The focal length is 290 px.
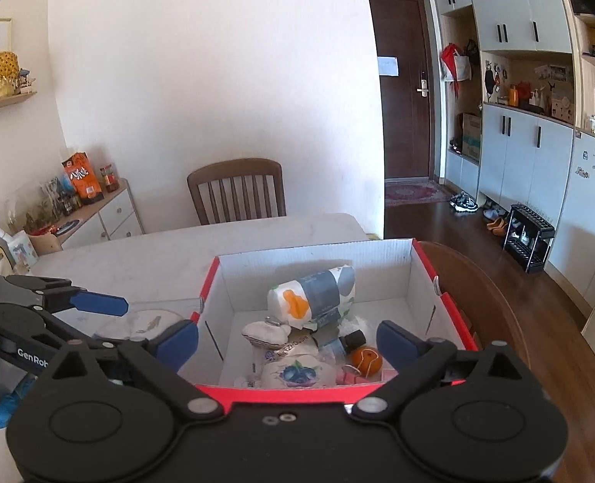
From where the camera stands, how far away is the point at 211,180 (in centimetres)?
125.6

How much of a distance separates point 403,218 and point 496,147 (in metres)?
1.023

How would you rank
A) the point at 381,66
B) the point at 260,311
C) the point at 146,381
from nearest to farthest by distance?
1. the point at 146,381
2. the point at 260,311
3. the point at 381,66

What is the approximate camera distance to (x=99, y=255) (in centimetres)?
68.0

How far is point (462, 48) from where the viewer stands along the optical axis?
2.041 metres

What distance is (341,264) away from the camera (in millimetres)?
394

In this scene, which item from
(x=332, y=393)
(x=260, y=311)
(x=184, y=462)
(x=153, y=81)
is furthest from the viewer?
(x=153, y=81)

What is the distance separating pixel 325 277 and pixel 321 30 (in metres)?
1.164

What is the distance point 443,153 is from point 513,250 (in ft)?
4.764

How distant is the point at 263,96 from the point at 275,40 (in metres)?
0.270

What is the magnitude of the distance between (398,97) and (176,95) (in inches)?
89.68

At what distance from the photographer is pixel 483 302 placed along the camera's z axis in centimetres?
36.7

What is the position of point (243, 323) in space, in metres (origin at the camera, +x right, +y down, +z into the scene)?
(-0.081, 0.123, 0.416)

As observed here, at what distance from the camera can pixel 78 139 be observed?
3.718 ft

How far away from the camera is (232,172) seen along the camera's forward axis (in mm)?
1242

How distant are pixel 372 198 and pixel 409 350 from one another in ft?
4.526

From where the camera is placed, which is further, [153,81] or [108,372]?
[153,81]

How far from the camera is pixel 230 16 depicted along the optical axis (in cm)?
94.3

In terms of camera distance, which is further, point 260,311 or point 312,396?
point 260,311

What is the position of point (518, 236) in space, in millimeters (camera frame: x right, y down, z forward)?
(1616, -64, 1639)

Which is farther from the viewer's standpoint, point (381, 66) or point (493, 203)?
point (381, 66)

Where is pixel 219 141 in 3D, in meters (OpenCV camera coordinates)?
(-0.355, -0.463, 1.236)

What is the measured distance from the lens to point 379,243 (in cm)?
37.5
